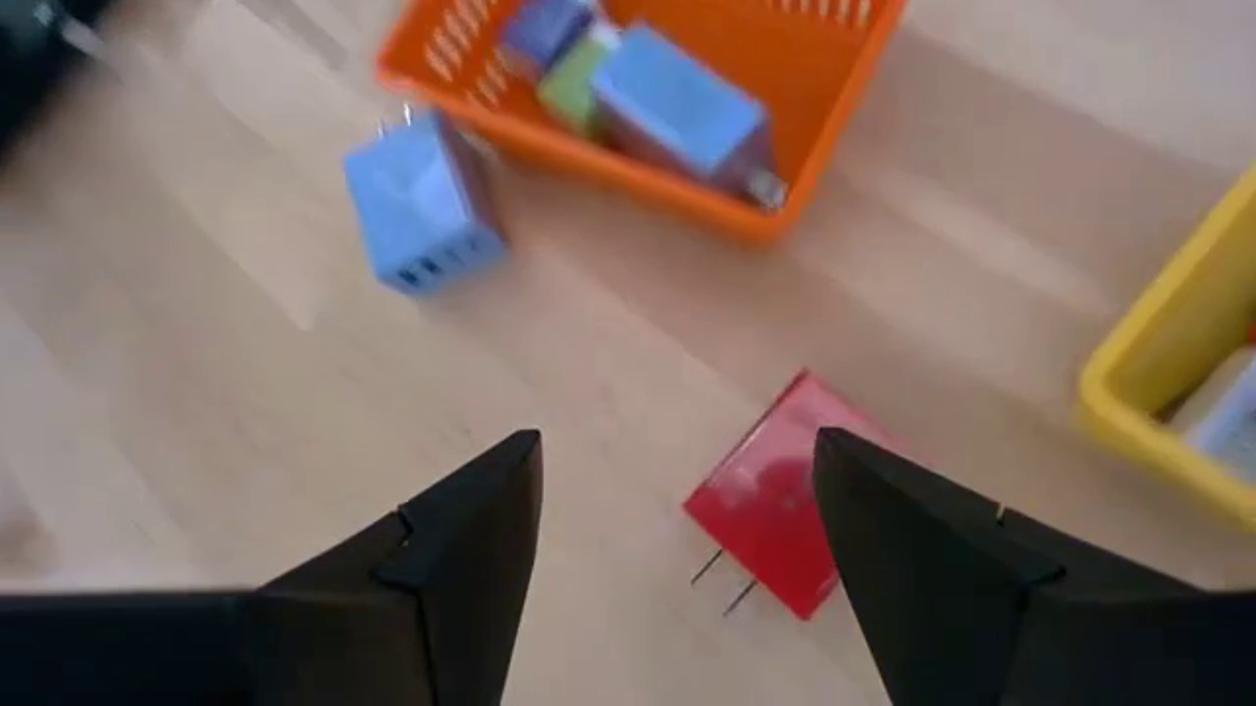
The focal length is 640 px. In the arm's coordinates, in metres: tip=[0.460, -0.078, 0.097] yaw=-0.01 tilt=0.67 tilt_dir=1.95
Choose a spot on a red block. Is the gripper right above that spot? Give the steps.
Red block: at (789, 499)
Going straight down, the gripper lands at: (741, 482)
Offset right in the image ≈ 0.013 m
Offset up in the image ≈ -0.005 m
Image right, in the arm's axes = (cos(yaw), sin(yaw)) = (cos(-0.01), sin(-0.01)) = (1.000, -0.010)
Image up, in the arm's axes = (-sin(yaw), cos(yaw)) = (0.010, 1.000)
Move = offset right × image right + offset up × image up = 0.013 × (1.000, -0.010) + (-0.005) × (0.010, 1.000) = (0.013, -0.005) m
Target = tip + move = (0.460, -0.078) + (0.013, -0.005) = (0.473, -0.083) m
Length of the move = √(0.013² + (-0.005)²) = 0.014 m
Lined up (within 0.02 m)? 0.014 < 0.02, so yes
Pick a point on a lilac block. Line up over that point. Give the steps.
Lilac block: at (424, 197)
Going straight down, the gripper lands at: (741, 482)
Offset right in the image ≈ -0.110 m
Offset up in the image ≈ 0.104 m
Image right, in the arm's axes = (cos(yaw), sin(yaw)) = (cos(-0.01), sin(-0.01)) = (1.000, -0.010)
Image up, in the arm's axes = (-sin(yaw), cos(yaw)) = (0.010, 1.000)
Move = offset right × image right + offset up × image up = -0.110 × (1.000, -0.010) + 0.104 × (0.010, 1.000) = (-0.109, 0.105) m
Target = tip + move = (0.460, -0.078) + (-0.109, 0.105) = (0.351, 0.027) m
Length of the move = √((-0.109)² + 0.105²) = 0.151 m
Lined up before moving (within 0.02 m)? 0.151 ≥ 0.02, so no
